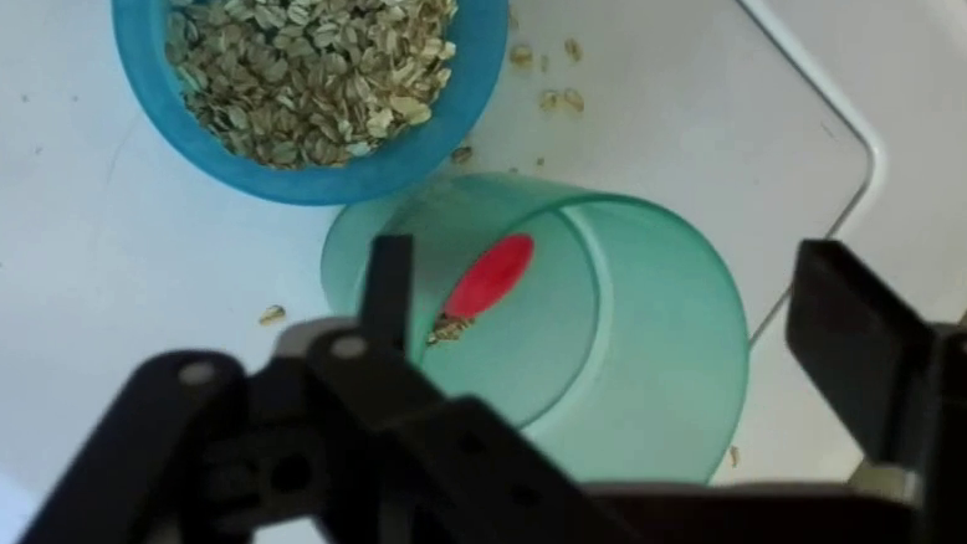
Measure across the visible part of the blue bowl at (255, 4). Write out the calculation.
Real size ≈ 12.1 cm
Opposite edges: (113, 4), (506, 4)
Apparent size = 506 - 113 = 393 px
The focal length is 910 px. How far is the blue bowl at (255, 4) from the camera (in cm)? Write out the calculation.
Distance = focal length * real size / apparent size = 910 * 12.1 / 393 = 28.0 cm
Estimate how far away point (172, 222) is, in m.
0.308
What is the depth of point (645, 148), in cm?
36.7
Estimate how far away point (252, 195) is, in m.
0.290
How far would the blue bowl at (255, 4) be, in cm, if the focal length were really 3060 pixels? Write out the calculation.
Distance = focal length * real size / apparent size = 3060 * 12.1 / 393 = 94.2 cm
